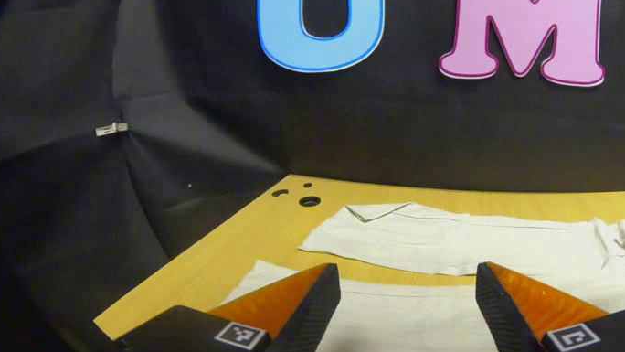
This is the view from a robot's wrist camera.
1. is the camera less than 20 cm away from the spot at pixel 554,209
No
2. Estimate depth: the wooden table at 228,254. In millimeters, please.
528 mm
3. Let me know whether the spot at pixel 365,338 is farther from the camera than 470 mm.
No
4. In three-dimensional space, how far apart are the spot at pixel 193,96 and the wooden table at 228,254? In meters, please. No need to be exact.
0.51 m
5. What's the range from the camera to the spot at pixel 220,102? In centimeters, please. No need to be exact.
75 cm
